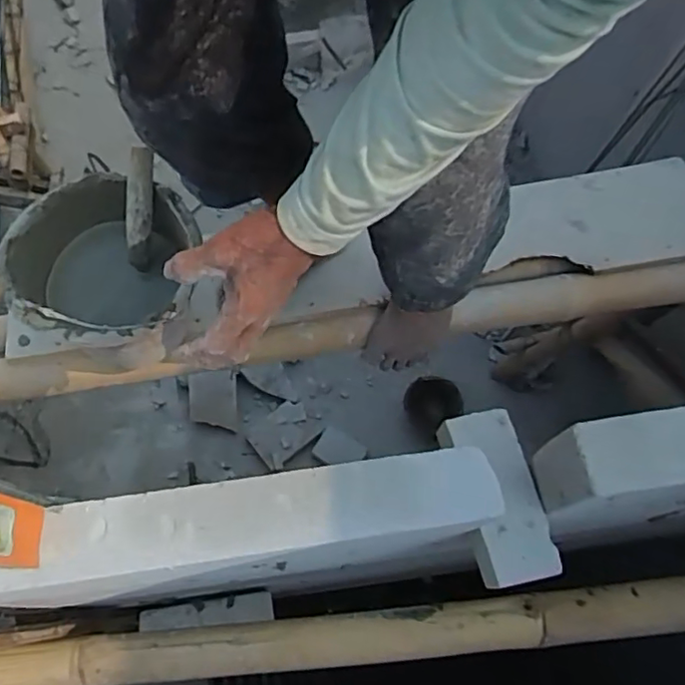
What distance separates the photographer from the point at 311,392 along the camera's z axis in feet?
9.120

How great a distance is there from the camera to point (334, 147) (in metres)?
0.404

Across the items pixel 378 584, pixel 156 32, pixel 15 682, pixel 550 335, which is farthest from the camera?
pixel 550 335

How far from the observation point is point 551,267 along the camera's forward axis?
0.940 meters

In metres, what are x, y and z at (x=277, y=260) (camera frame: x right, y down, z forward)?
(-0.048, -0.059, 0.439)

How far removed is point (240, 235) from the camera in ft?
1.404

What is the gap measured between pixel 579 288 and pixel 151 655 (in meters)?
0.799

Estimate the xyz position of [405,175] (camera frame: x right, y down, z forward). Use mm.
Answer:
(40, -108, 406)

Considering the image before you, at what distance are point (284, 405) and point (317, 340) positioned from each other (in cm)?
191.8

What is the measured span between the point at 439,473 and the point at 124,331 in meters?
0.367

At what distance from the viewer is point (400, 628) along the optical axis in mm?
844

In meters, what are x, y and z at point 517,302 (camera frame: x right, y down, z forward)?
(0.261, -0.059, 0.945)

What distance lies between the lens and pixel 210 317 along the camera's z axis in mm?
855

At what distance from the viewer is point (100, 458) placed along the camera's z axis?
2.634 m

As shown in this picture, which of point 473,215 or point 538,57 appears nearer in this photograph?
point 538,57

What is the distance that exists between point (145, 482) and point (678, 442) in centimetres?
239.0

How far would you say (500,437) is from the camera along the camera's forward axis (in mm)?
751

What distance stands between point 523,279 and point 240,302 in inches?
24.20

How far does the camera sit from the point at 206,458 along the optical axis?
2652 mm

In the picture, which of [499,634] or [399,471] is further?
[499,634]

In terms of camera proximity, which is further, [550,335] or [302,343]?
[550,335]

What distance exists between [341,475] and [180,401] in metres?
2.302

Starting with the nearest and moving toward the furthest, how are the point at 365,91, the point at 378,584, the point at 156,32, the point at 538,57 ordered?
the point at 538,57 < the point at 365,91 < the point at 156,32 < the point at 378,584
